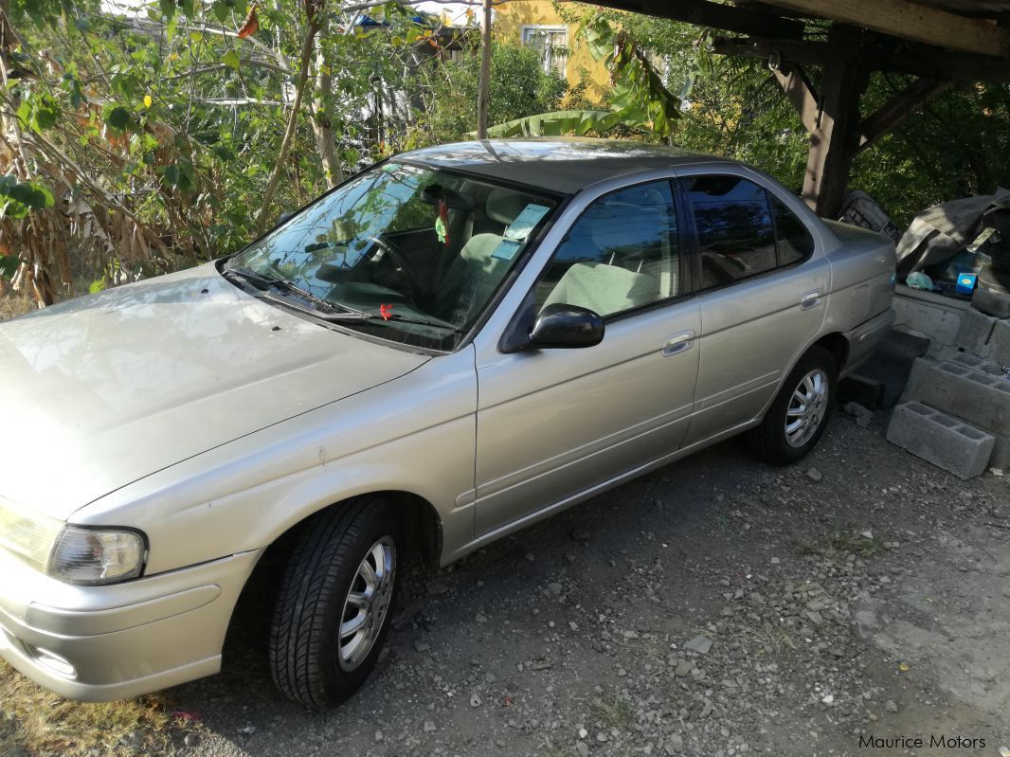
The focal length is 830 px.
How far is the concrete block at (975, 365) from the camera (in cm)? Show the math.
Opposite edges: (948, 357), (1009, 372)
Actual span ~ 40.9 cm
Span in pixels = sqrt((1009 - 948)**2 + (372 - 357)**2) = 63 px
Depth = focal length * actual span / span in pixels = 830 * 40.9 / 63 = 538.8 cm
